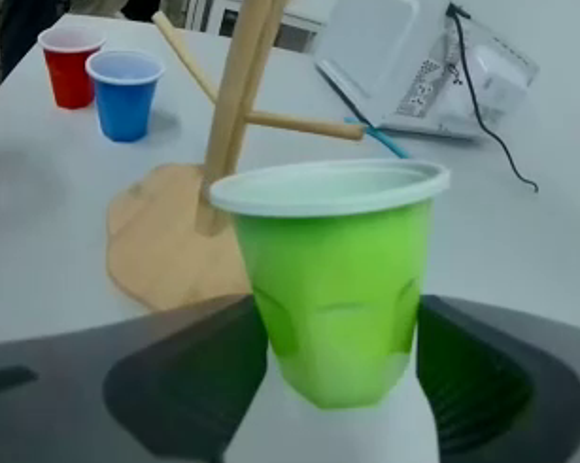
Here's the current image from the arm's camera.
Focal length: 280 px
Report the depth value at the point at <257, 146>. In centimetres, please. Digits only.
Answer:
34.1
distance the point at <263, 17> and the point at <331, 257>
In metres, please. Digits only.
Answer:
0.111
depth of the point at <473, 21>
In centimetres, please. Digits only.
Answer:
28.6
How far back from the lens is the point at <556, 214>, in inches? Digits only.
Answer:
20.5
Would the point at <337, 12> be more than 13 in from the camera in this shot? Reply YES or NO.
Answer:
YES.
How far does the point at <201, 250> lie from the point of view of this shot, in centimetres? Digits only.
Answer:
22.4
